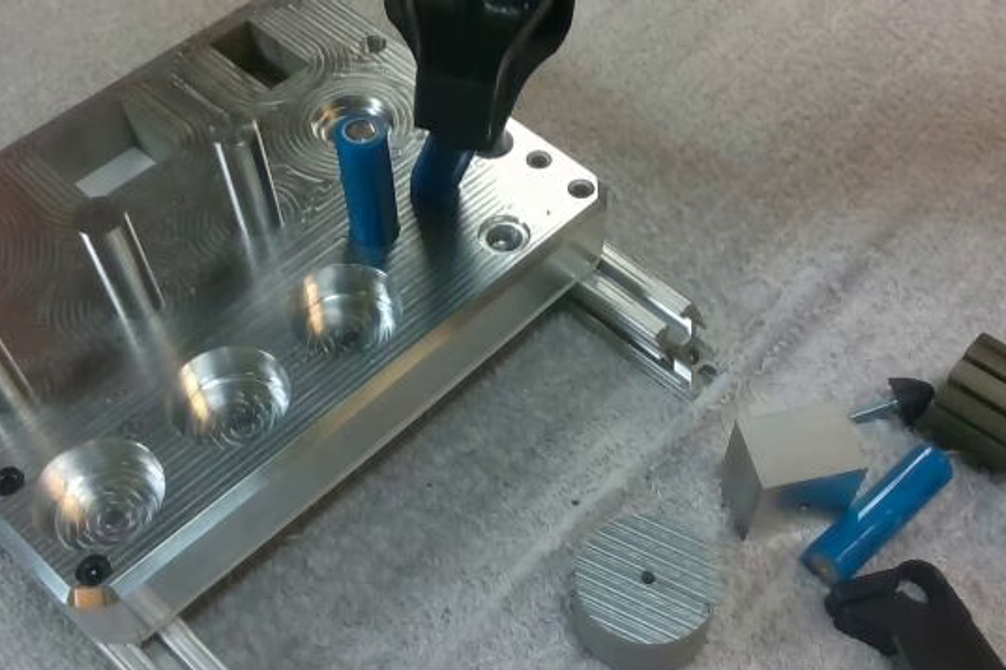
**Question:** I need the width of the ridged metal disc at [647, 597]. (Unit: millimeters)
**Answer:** About 45 millimeters

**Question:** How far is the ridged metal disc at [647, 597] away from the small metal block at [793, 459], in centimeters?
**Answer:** About 7.2 centimeters

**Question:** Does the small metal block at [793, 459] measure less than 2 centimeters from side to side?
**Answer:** Nope

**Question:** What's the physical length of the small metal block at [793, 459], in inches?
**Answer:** About 2.1 inches

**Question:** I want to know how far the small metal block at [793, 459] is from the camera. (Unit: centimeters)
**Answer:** About 39.9 centimeters

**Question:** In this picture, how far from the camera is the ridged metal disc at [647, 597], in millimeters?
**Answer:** About 382 millimeters

